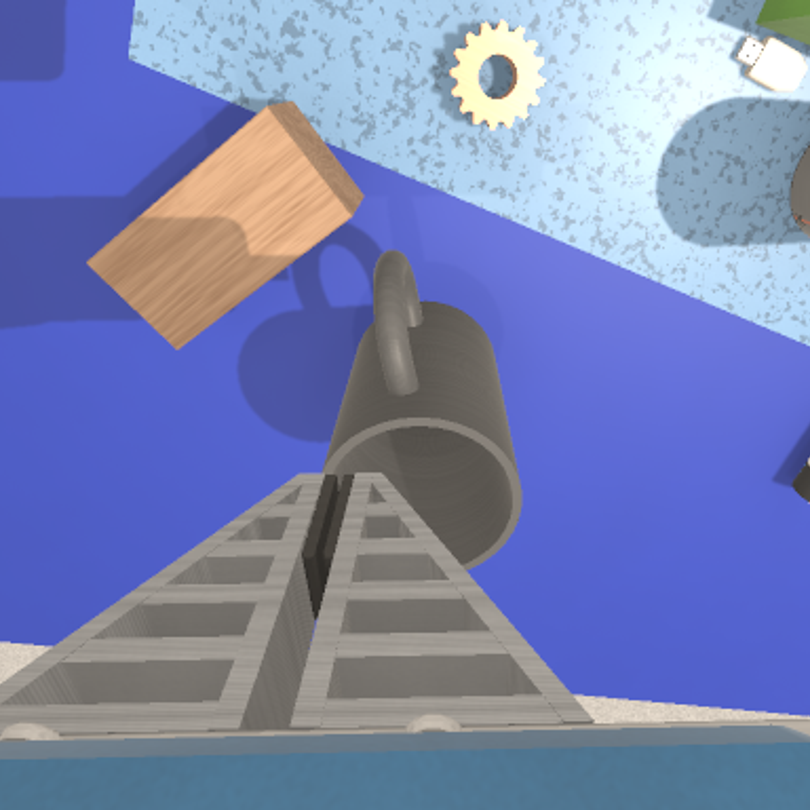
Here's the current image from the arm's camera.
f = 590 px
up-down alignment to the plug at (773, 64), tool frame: Up by 63 millimetres
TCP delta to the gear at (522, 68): Right by 44 millimetres, up by 62 millimetres, forward by 160 millimetres
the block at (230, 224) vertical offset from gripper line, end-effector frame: Up by 15 millimetres
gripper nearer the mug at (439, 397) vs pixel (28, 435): The mug at (439, 397)
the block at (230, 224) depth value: 206 millimetres
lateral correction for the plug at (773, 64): Right by 138 millimetres
